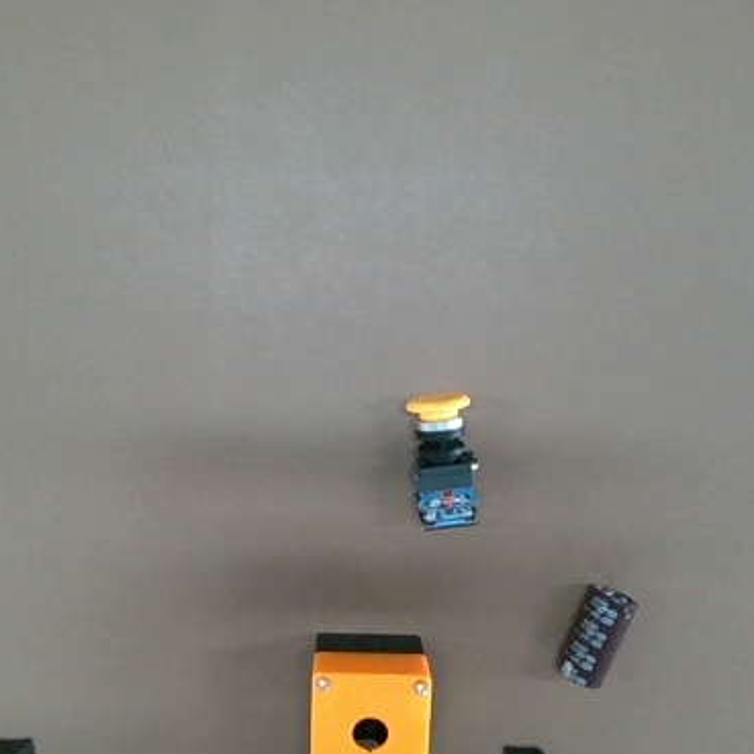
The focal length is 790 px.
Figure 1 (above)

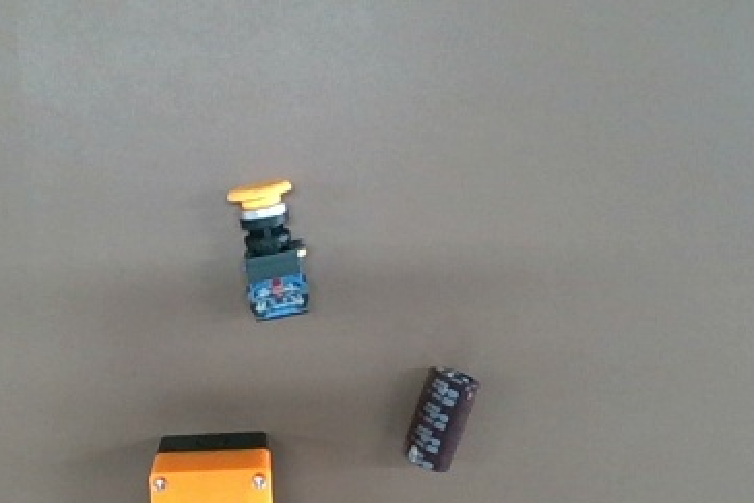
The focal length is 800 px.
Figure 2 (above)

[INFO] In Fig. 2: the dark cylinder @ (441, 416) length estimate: 65 mm
